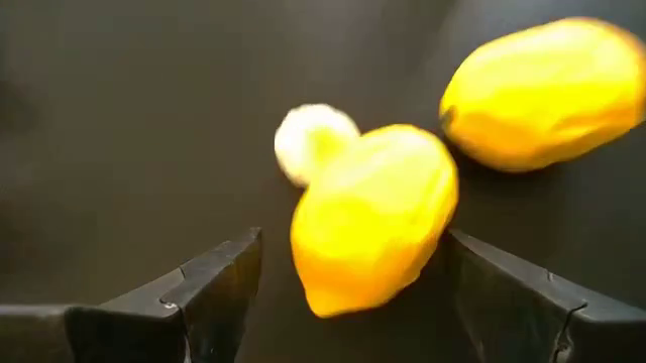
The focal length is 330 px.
How far is the yellow lemon at (x=375, y=207) from the end effector fingertips in m? Format: JSON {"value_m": 0.021}
